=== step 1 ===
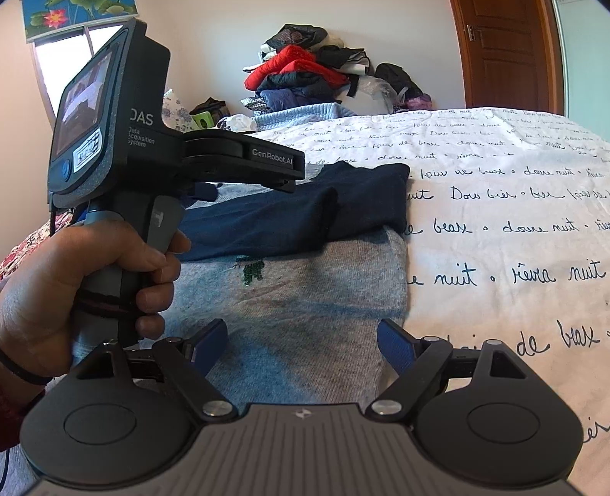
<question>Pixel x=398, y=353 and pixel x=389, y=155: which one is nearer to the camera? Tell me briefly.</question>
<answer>Pixel x=398, y=353 sits closer.</answer>
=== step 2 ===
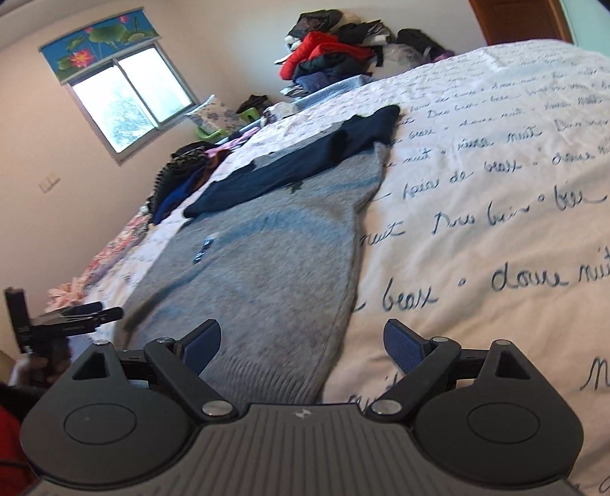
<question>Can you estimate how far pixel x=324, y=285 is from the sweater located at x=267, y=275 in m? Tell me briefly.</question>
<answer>Roughly 0.072 metres in a straight line.</answer>
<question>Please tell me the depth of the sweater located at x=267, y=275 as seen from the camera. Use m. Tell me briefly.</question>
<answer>About 0.260 metres from the camera.</answer>
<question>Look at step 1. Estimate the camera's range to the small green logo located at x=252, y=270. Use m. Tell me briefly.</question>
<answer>Roughly 0.262 metres.</answer>
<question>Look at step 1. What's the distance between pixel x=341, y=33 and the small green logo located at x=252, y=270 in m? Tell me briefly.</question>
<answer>Roughly 2.500 metres in a straight line.</answer>
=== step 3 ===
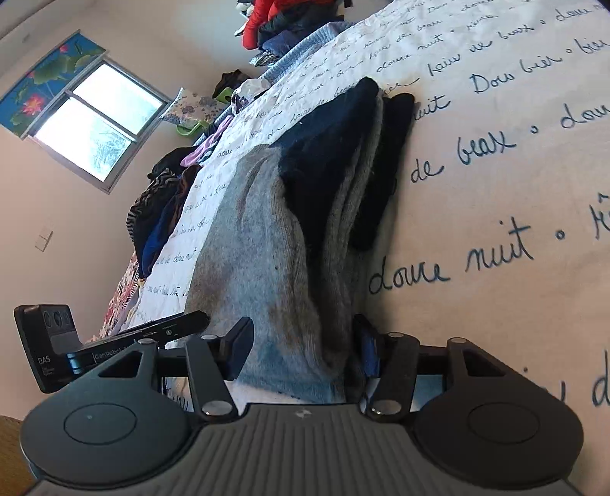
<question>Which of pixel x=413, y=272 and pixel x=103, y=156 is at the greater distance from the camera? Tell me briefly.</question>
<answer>My answer is pixel x=103, y=156.</answer>
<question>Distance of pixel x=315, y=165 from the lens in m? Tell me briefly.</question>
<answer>Pixel x=315, y=165 sits about 0.170 metres away.</answer>
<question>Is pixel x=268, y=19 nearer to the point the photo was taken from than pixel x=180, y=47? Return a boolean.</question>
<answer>true</answer>
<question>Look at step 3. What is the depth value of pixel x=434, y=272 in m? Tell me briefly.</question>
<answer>Its depth is about 0.135 metres.</answer>
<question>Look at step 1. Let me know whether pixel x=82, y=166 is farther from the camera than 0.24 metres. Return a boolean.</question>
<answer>false</answer>
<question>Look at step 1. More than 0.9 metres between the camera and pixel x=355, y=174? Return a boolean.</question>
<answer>false</answer>
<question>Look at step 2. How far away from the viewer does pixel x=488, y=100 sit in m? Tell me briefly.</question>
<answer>Roughly 0.313 metres.</answer>
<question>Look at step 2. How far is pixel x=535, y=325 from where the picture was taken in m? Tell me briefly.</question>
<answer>Pixel x=535, y=325 sits about 0.106 metres away.</answer>
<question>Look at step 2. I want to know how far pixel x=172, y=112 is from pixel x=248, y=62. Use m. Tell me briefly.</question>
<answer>Somewhere around 0.988 metres.</answer>
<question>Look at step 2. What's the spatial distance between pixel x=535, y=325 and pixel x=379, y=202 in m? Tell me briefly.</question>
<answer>roughly 0.186 metres</answer>
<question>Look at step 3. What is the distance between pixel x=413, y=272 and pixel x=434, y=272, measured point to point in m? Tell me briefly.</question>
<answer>It comes to 0.013 metres.</answer>
